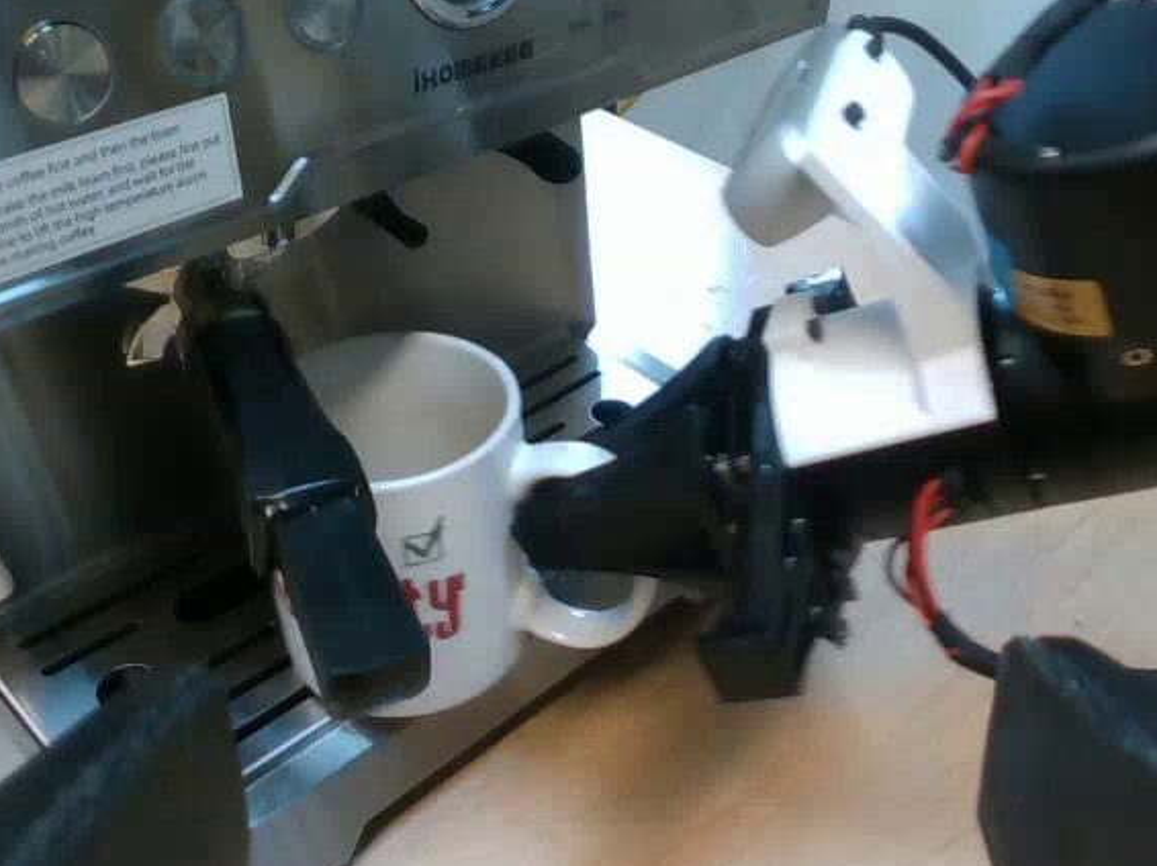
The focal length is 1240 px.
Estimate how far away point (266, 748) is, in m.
0.380
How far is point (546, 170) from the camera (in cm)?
42.4
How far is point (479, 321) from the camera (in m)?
0.520
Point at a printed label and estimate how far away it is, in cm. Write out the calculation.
Pixel: (78, 201)
Opposite edges: (59, 143), (92, 253)
Size in the image = √((92 - 59)² + (253 - 143)²) = 115 px
Real size ≈ 2.4 cm
Distance = focal length · real size / size in the image = 1240 · 2.4 / 115 = 25.9 cm
